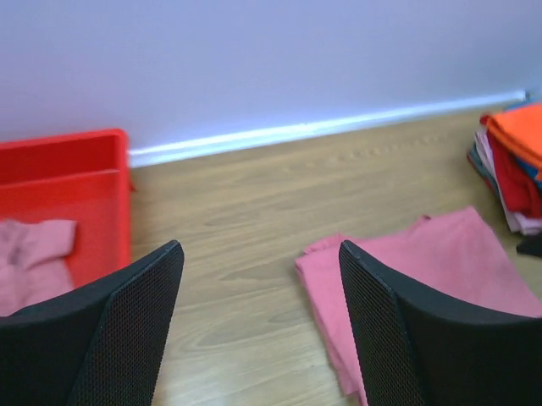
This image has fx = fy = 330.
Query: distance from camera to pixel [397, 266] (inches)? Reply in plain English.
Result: Somewhere near 19.2 in.
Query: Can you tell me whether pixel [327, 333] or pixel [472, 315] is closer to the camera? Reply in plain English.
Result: Pixel [472, 315] is closest.
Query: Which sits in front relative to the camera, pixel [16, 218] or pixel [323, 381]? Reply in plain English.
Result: Pixel [323, 381] is closest.
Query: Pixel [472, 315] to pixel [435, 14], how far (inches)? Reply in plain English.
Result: It's about 23.8 in.
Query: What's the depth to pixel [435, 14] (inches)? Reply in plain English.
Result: Pixel [435, 14] sits about 20.7 in away.
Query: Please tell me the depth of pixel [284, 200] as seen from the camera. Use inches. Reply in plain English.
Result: Roughly 21.4 in from the viewpoint.
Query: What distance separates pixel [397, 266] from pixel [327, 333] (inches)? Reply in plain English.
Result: Close to 5.9 in.
